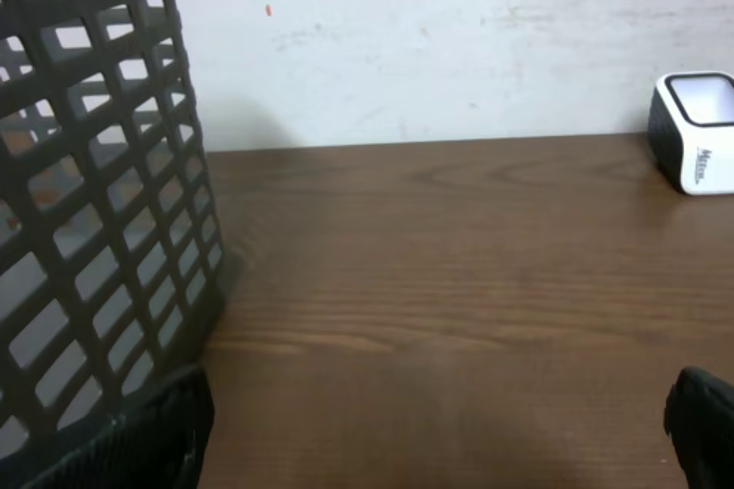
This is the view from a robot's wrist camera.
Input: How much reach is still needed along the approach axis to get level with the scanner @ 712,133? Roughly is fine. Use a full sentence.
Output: Along the gripper's pointing direction, the scanner @ 712,133 lies ahead of the fingertips by 37 centimeters.
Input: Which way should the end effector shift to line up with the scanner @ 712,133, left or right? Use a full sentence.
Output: To line up with the scanner @ 712,133, the gripper must shift right.
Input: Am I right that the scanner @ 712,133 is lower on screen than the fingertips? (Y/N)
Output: N.
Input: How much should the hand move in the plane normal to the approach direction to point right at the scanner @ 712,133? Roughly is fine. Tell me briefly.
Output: You'd move 26 centimeters to the right and 5 centimeters down.
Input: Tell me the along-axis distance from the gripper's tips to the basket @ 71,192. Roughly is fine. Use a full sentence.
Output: The approach depth from the fingertips to the basket @ 71,192 is about 10 centimeters.
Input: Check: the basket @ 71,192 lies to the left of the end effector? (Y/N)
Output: Y
